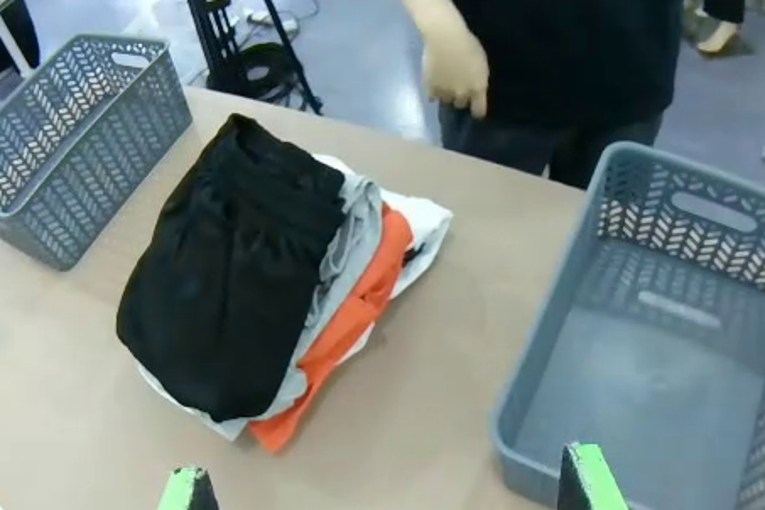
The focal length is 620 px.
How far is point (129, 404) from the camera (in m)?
0.570
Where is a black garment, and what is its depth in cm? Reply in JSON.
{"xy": [232, 274], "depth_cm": 44.8}
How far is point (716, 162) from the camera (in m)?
1.810
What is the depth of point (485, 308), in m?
0.586
